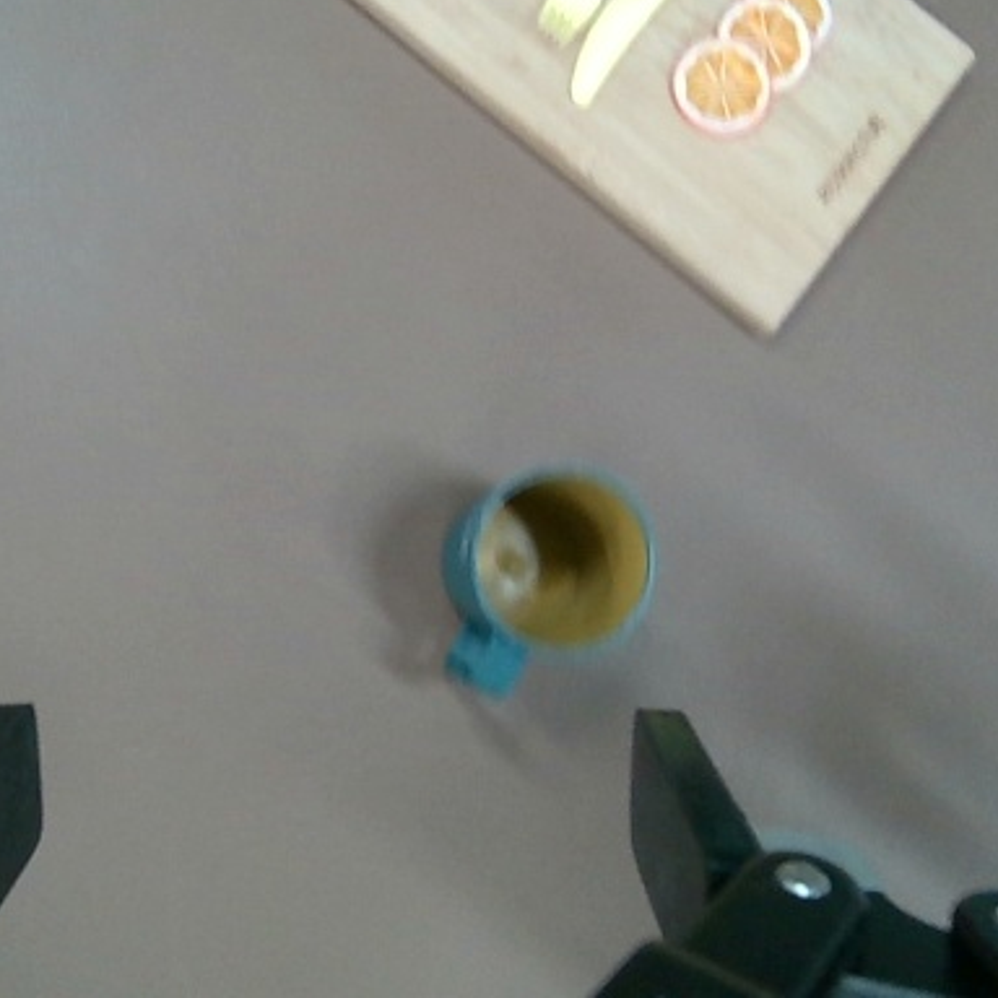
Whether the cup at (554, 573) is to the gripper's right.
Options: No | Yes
Yes
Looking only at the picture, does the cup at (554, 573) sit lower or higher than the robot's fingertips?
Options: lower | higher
higher
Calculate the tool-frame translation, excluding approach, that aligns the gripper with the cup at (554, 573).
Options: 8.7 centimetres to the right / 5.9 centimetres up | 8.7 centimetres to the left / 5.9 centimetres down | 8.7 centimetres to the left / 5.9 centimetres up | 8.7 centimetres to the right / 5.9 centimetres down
8.7 centimetres to the right / 5.9 centimetres down
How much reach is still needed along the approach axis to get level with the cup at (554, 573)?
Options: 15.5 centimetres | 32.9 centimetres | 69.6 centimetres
32.9 centimetres
